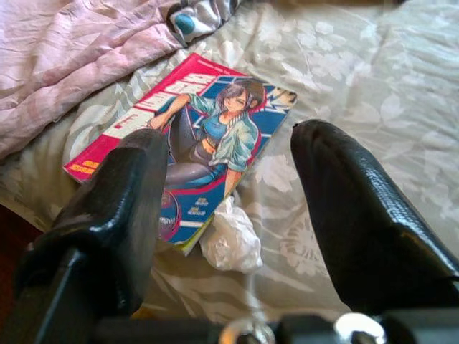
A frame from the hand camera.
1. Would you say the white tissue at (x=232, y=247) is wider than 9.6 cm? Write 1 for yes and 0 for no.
0
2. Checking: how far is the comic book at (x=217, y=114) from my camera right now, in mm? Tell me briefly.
The camera is separated from the comic book at (x=217, y=114) by 305 mm.
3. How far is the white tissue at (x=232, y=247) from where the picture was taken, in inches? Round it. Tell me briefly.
In camera coordinates, the white tissue at (x=232, y=247) has a depth of 9 in.
